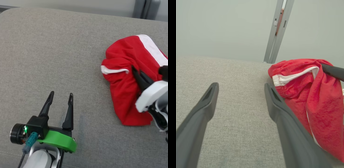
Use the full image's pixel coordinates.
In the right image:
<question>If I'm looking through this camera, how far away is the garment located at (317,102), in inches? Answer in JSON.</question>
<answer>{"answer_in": 8.2}</answer>
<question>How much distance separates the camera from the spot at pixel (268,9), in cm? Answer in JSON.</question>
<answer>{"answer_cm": 61.8}</answer>
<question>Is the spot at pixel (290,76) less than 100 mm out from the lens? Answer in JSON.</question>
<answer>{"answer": false}</answer>
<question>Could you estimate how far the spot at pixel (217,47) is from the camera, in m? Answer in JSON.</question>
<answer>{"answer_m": 0.695}</answer>
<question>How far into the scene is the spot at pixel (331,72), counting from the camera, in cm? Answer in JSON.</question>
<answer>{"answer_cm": 21.0}</answer>
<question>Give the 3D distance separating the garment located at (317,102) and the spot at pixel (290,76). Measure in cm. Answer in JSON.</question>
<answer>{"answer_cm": 6.1}</answer>
